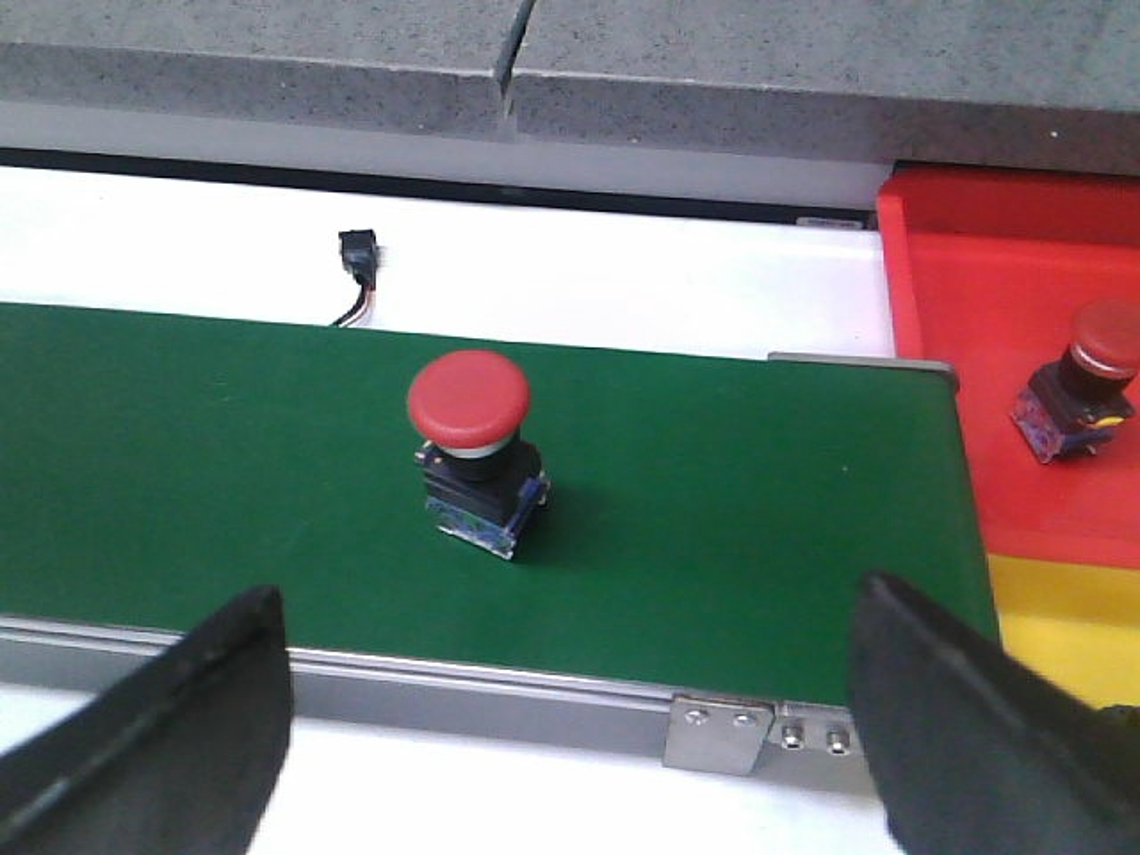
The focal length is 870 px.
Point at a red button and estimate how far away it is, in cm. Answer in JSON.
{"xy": [469, 399], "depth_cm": 25.6}
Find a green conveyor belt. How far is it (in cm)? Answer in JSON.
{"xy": [191, 458], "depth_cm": 34.9}
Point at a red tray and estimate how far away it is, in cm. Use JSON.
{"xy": [994, 253], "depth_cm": 51.0}
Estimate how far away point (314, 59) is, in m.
0.481
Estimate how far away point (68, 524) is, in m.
0.331
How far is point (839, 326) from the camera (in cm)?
47.9
